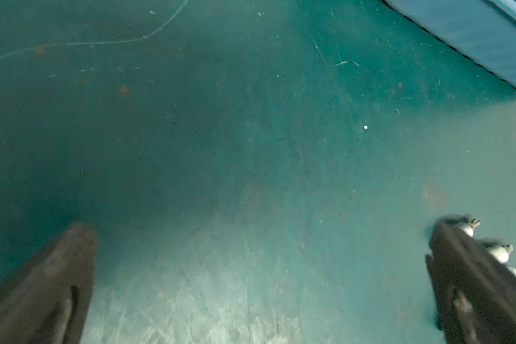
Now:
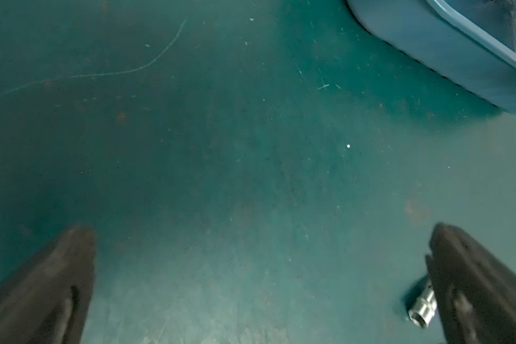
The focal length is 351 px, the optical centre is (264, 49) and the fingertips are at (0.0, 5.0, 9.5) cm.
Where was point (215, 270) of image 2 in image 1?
[224, 256]
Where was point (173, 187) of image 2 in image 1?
[179, 167]
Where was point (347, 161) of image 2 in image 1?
[364, 143]
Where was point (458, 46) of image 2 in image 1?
[487, 21]
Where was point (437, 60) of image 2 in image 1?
[460, 38]
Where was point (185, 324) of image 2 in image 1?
[192, 313]
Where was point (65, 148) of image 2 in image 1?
[61, 123]
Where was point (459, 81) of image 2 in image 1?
[482, 61]
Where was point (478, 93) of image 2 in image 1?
[500, 74]
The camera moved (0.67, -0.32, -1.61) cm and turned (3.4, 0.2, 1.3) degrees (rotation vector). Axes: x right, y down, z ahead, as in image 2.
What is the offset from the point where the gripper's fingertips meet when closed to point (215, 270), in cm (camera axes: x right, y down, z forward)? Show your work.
In image 1: (224, 256)
Lens distortion: small, but non-square pixels can throw off triangulation
Depth ≈ 15.5 cm
Right of the camera ≈ -2.2 cm
Down from the camera ≈ 9.1 cm
From the fingertips = (right, down, depth) - fingertips = (-2.2, 9.1, 15.5) - (0.0, 5.0, 9.5) = (-2.2, 4.1, 6.0) cm
Between the fingers? no
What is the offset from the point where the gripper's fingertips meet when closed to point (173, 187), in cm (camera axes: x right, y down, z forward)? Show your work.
In image 1: (179, 167)
Lens distortion: small
Corrected for the turn = (179, 167) rotated by (-3.4, -0.2, -1.3) degrees = (179, 193)
Disparity in x = 179 - 173 = 6 px, too small to triangulate
Depth ≈ 15.5 cm
Right of the camera ≈ -4.0 cm
Down from the camera ≈ 5.7 cm
From the fingertips = (right, down, depth) - fingertips = (-4.0, 5.7, 15.5) - (0.0, 5.0, 9.5) = (-4.0, 0.7, 6.0) cm
Between the fingers? no
